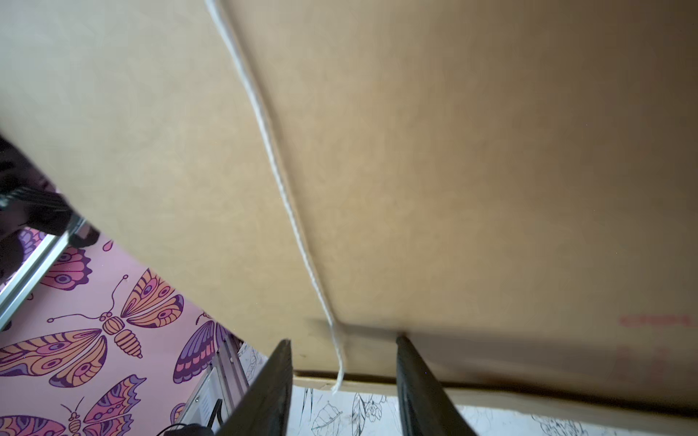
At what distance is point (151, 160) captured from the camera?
2.64 inches

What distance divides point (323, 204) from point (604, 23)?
0.054 m

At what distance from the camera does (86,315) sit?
477 mm

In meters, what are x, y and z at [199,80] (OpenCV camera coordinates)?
(-0.029, -0.025, 0.050)

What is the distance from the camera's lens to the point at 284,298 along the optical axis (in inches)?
3.89

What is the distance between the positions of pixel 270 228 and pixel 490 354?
8.9 centimetres

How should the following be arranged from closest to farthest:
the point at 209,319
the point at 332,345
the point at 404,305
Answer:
the point at 404,305
the point at 332,345
the point at 209,319

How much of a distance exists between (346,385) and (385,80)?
0.149 meters

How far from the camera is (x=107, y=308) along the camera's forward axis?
0.493 m

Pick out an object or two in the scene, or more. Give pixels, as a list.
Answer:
- white string [279,181]

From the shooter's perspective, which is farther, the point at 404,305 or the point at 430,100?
the point at 404,305

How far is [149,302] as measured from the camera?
0.534 m

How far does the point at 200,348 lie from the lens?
1.999 ft

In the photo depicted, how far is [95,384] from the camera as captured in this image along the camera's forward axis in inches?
19.80

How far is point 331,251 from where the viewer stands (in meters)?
0.075

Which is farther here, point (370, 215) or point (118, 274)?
point (118, 274)

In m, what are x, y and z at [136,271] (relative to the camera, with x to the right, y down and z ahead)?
(-0.431, 0.113, 0.512)

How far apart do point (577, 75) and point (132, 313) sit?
2.341 feet
